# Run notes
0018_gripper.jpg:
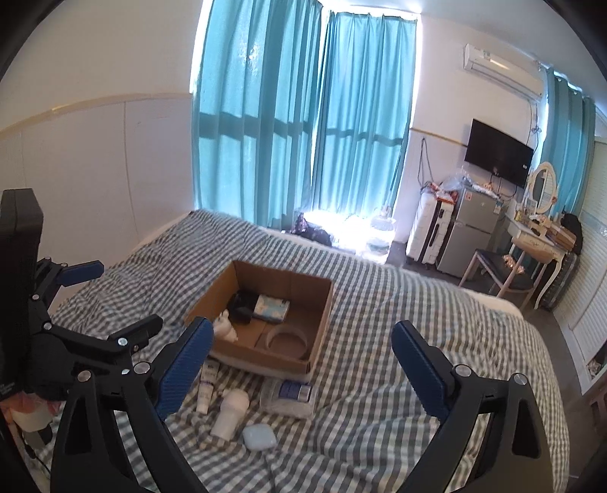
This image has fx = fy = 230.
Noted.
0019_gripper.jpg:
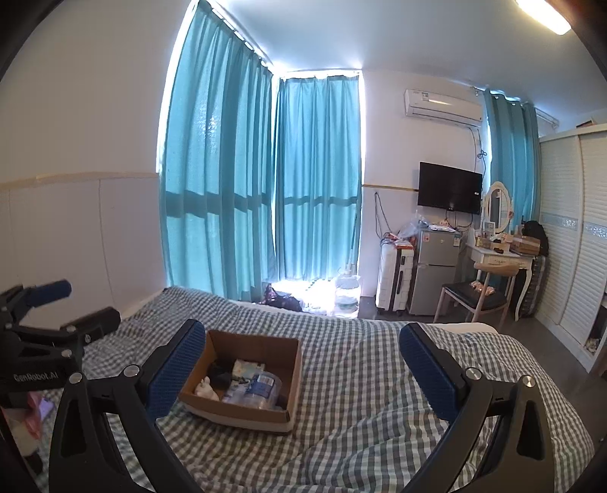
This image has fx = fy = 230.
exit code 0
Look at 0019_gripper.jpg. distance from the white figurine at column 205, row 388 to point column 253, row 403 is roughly 0.12 metres
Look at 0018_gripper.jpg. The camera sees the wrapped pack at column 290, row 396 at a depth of 0.31 metres.
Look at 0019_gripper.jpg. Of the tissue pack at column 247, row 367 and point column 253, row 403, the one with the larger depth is the tissue pack at column 247, row 367.
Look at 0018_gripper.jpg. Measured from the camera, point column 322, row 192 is 2.48 metres away.
